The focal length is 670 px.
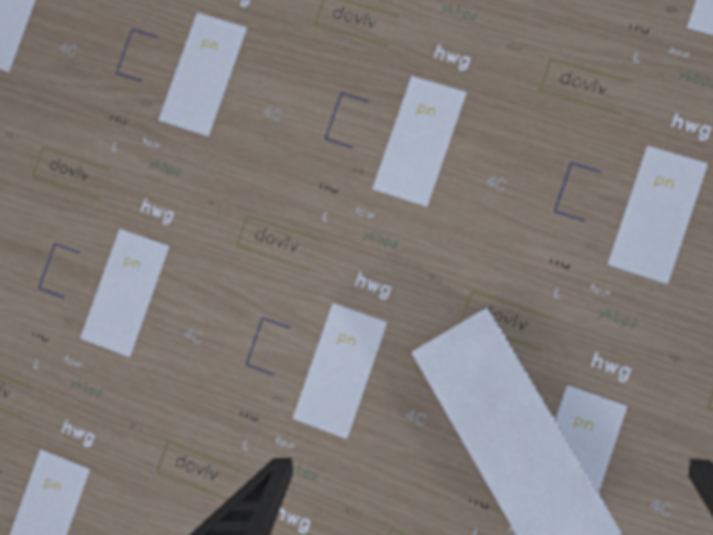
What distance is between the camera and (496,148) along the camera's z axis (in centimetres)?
41.9

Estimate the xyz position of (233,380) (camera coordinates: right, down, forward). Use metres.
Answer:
(-0.078, 0.073, 0.442)

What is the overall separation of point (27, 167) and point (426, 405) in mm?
317

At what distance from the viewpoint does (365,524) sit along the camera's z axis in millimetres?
414

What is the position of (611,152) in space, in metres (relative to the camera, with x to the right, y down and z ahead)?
(0.157, -0.071, 0.403)

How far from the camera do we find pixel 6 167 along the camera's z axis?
0.494 m

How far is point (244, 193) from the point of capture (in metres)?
0.453

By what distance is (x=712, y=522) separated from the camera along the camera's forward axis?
369 millimetres

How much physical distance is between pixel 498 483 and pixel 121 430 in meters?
0.255

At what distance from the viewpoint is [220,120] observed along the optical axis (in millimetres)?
462

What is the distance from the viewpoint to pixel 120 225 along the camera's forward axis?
471 mm

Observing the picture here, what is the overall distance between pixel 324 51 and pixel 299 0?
4.0cm

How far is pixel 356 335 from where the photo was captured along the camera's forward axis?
1.402 feet

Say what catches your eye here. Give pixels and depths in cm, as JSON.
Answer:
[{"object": "block", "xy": [515, 443], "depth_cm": 33.5}]
